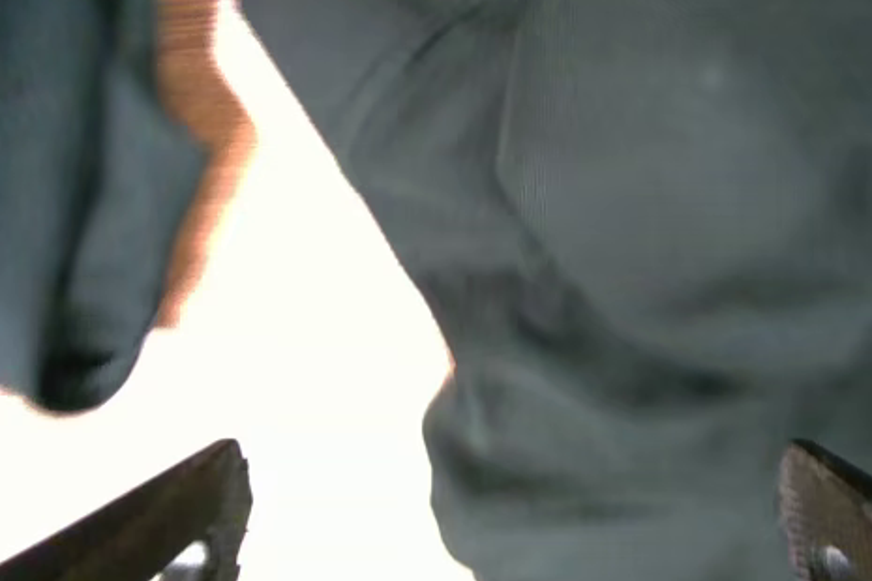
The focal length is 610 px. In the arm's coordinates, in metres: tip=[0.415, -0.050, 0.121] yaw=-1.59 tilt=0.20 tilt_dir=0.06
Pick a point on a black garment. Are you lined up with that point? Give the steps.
Black garment: at (70, 165)
Going straight down, the gripper lands at: (522, 260)
Gap right in the image ~ -0.127 m
Gap up in the image ~ 0.037 m
Image right, in the arm's axes = (cos(yaw), sin(yaw)) = (cos(-1.59), sin(-1.59)) = (-0.019, -1.000)
Image up, in the arm's axes = (-sin(yaw), cos(yaw)) = (1.000, -0.019)
Move = gap right * image right + gap up * image up = -0.127 * (-0.019, -1.000) + 0.037 * (1.000, -0.019) = (0.039, 0.126) m
Goal = tip + move = (0.415, -0.050) + (0.039, 0.126) = (0.454, 0.076) m
Length of the move = sqrt(0.039**2 + 0.126**2) = 0.132 m
Lined up (within 0.02 m)? 0.132 >= 0.02, so no
